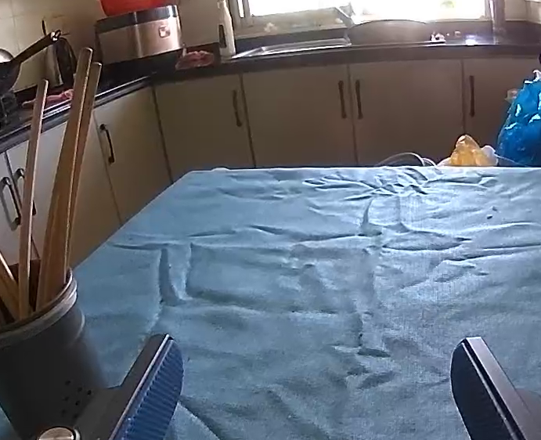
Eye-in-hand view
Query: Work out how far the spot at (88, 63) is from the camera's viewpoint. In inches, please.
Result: 10.0 in
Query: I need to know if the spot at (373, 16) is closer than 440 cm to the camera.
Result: yes
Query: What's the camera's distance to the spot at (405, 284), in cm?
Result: 38.8 cm
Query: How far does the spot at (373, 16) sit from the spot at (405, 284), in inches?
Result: 72.3 in
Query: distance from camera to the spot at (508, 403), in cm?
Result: 8.1 cm
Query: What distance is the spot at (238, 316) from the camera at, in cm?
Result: 38.1 cm
